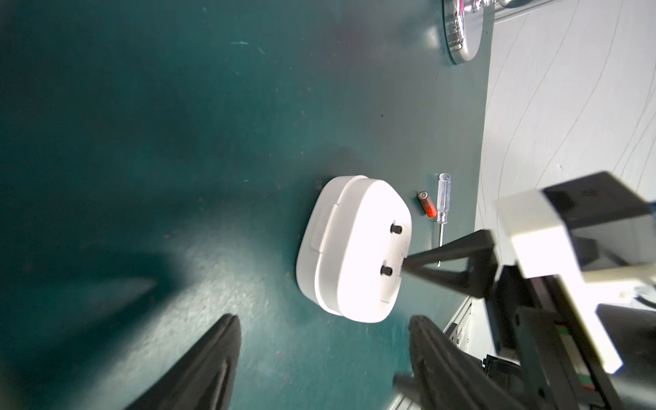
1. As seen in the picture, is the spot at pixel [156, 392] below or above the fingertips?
In the picture, the spot at pixel [156, 392] is below the fingertips.
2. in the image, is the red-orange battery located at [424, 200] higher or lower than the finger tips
The red-orange battery located at [424, 200] is higher in the image.
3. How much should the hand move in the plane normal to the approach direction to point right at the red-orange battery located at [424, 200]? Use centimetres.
The gripper should go 12.9cm right and 4.6cm down.
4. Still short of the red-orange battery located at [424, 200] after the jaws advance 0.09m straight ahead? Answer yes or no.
Yes
